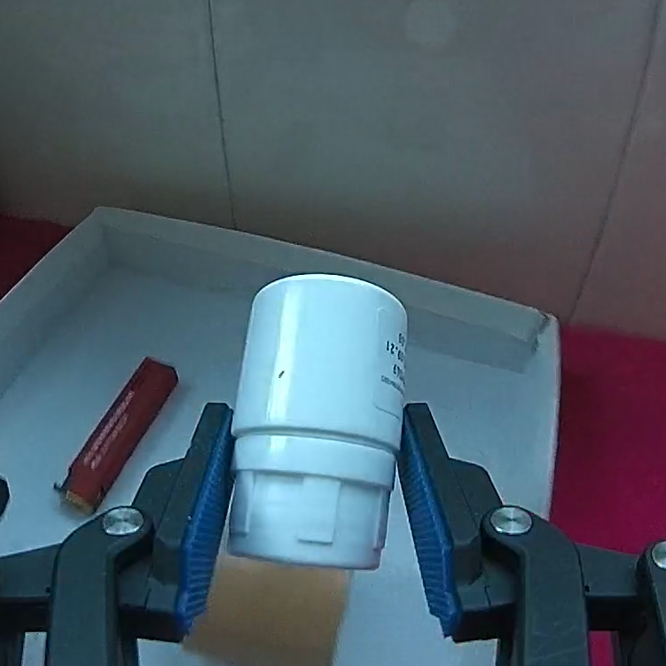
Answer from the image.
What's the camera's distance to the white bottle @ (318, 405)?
99 mm
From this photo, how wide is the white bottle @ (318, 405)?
33 mm
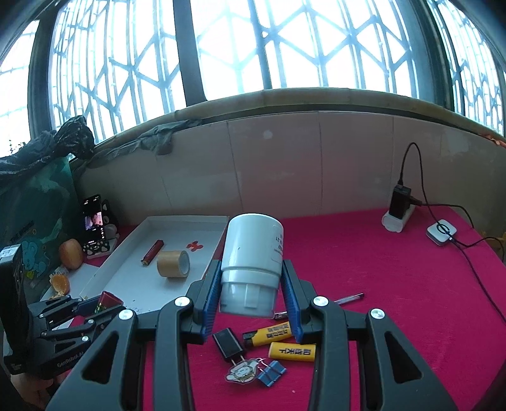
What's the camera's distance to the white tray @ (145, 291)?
314 mm
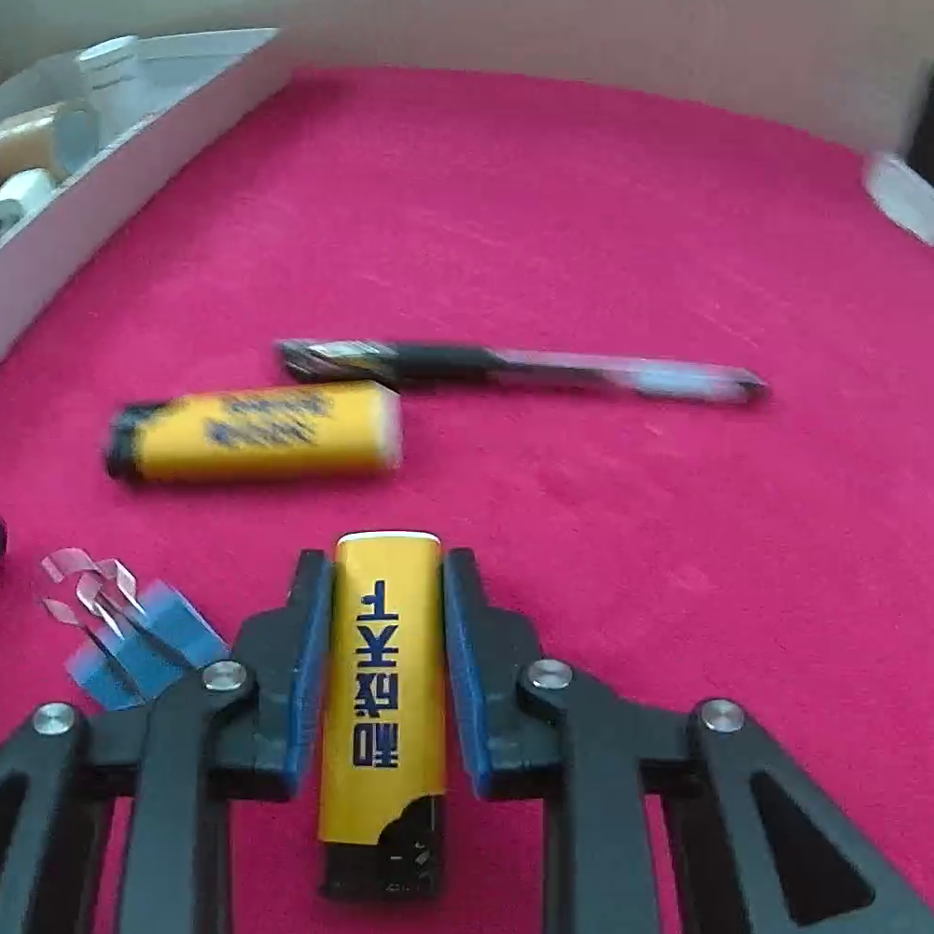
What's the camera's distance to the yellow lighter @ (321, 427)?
141 mm
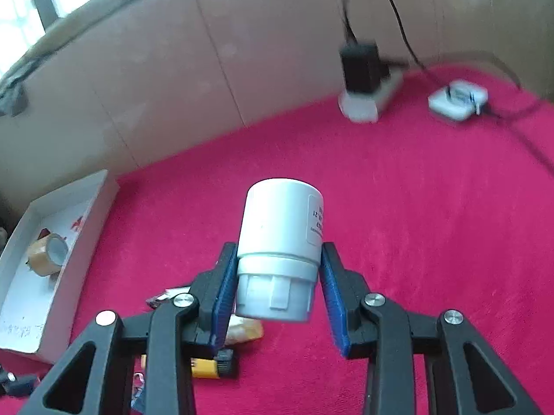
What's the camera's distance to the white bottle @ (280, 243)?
99 mm
